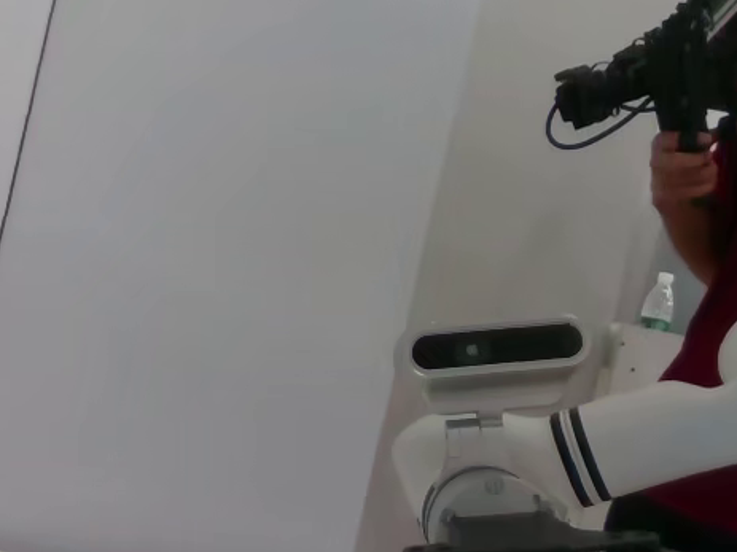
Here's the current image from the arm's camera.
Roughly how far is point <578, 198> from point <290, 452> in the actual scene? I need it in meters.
I'd say 1.323 meters.
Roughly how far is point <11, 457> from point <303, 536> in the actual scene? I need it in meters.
I'd say 0.283 meters.
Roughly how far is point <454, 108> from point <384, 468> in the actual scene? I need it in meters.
I'd say 0.359 meters.
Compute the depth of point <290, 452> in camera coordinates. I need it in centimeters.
Its depth is about 92.6 centimeters.
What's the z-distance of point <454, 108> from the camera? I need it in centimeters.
Point <454, 108> sits about 94.9 centimeters away.
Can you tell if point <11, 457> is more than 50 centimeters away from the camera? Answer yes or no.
Yes
